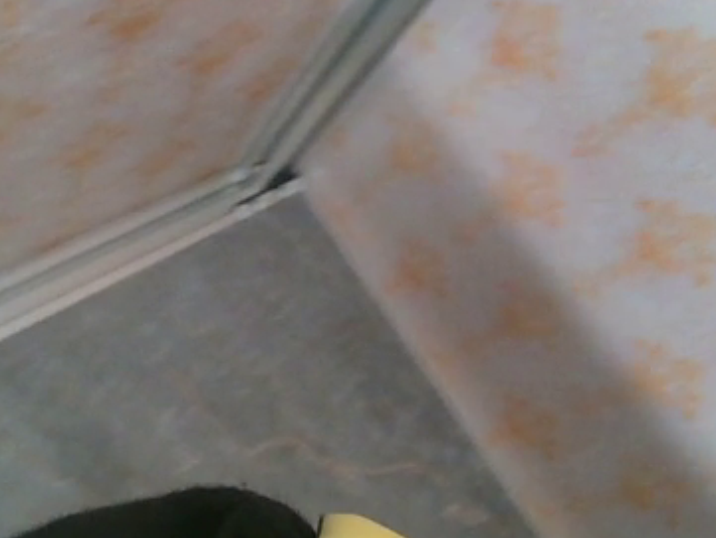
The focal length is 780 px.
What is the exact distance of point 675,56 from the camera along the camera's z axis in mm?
410

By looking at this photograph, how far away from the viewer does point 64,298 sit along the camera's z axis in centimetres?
50.5

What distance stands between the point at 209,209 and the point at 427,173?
0.173 meters

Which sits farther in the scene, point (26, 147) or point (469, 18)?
point (469, 18)

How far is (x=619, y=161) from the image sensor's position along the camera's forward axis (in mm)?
456

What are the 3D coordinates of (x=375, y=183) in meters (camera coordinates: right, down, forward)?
(0.013, -0.065, 0.599)

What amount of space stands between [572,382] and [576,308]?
0.192ft

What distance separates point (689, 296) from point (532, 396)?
0.505 ft

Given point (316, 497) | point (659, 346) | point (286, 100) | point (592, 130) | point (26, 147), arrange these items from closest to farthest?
point (26, 147) → point (592, 130) → point (659, 346) → point (316, 497) → point (286, 100)

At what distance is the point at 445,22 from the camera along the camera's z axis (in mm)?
494

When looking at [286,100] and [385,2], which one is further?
[286,100]

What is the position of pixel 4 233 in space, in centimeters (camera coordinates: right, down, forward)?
(-22.4, -2.3, 47.7)

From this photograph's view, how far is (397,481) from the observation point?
567 mm

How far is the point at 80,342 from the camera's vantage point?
0.494m

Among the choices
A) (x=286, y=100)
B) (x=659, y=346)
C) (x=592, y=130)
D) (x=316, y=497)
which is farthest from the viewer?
(x=286, y=100)

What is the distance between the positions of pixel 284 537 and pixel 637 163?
409mm

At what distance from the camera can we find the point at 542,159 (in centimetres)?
49.0

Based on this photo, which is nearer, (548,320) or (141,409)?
(141,409)

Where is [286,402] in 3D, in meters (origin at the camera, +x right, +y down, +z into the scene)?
(-0.051, 0.094, 0.549)

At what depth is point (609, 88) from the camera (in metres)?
0.441

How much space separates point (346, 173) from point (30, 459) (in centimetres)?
31.3

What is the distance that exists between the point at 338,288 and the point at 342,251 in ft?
0.111

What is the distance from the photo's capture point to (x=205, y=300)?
1.802 feet
